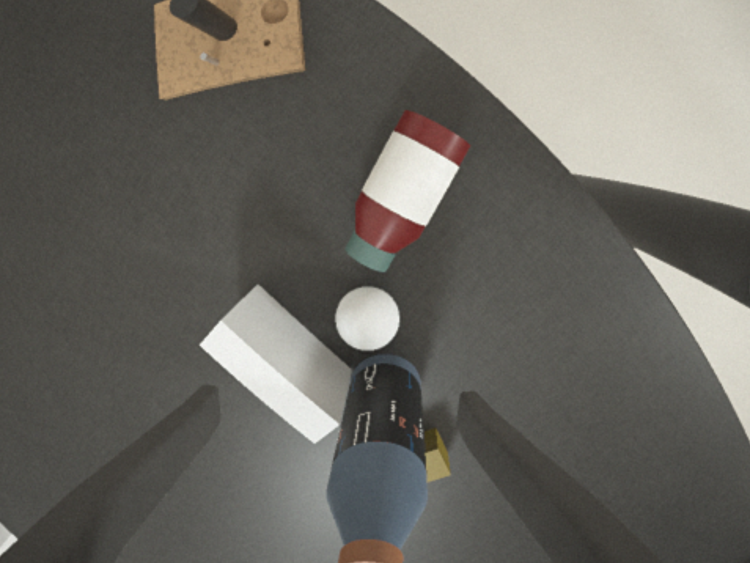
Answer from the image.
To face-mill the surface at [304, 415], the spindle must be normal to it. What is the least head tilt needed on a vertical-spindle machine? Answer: around 0°
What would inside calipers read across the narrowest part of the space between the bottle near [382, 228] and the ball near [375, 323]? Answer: around 0.015 m
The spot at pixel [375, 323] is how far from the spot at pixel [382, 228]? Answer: around 0.060 m
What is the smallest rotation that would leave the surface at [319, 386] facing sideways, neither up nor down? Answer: around 0°
